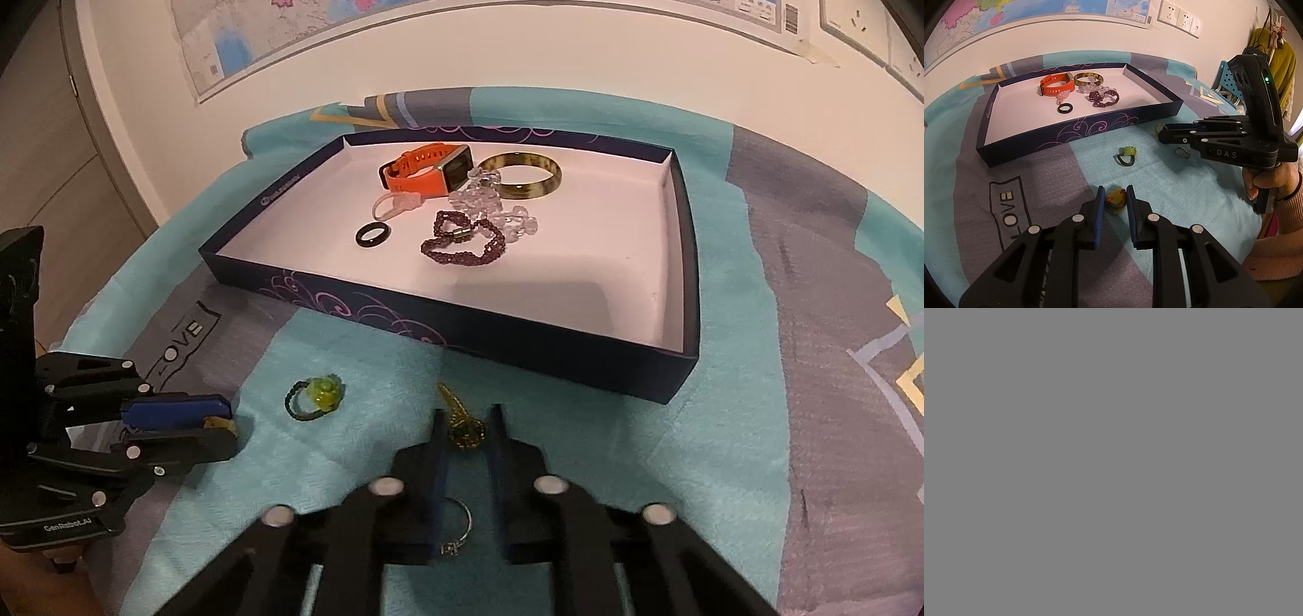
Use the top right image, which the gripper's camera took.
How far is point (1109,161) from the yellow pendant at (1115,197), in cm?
The distance is about 4.6 cm.

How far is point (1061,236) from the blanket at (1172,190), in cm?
The distance is about 12.1 cm.

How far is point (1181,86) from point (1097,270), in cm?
The distance is about 45.0 cm.

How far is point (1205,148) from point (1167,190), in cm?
The distance is about 5.8 cm.

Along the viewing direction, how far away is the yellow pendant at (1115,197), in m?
Roughly 0.119 m.

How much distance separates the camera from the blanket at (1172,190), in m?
It's 0.143 m away.

